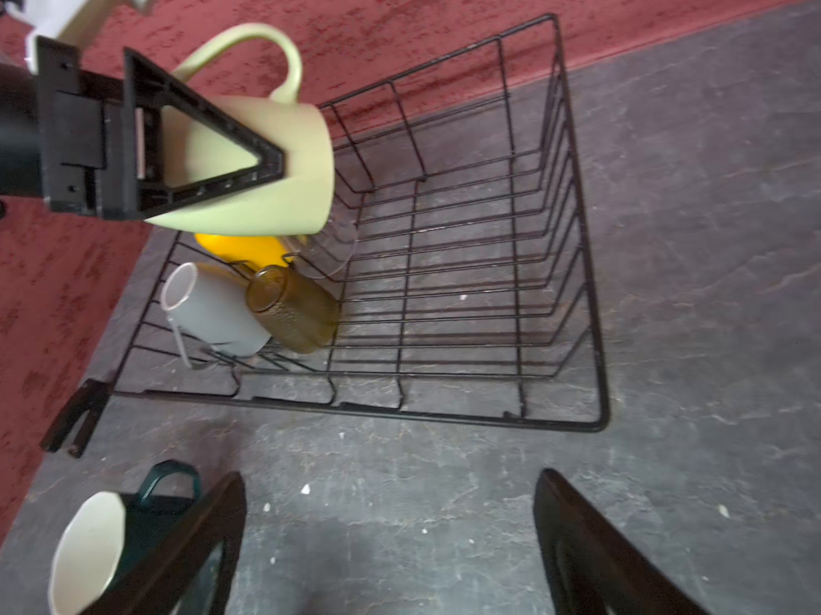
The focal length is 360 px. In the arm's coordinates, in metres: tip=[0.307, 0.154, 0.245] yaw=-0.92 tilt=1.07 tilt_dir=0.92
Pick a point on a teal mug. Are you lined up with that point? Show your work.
Teal mug: at (136, 530)
Where the gripper would land, going straight down: (518, 515)
Offset right in the picture ~ -0.287 m
Offset up in the picture ~ -0.012 m
Picture right, in the arm's axes = (cos(yaw), sin(yaw)) = (cos(-0.92), sin(-0.92)) = (0.606, -0.796)
Picture up, in the arm's axes = (-sin(yaw), cos(yaw)) = (0.796, 0.606)
Move = offset right * picture right + offset up * picture up = -0.287 * (0.606, -0.796) + (-0.012) * (0.796, 0.606) = (-0.183, 0.221) m
Target = tip + move = (0.307, 0.154) + (-0.183, 0.221) = (0.124, 0.375) m
Distance to move = sqrt((-0.183)**2 + 0.221**2) = 0.287 m
Lined up (within 0.02 m)? 0.287 >= 0.02, so no
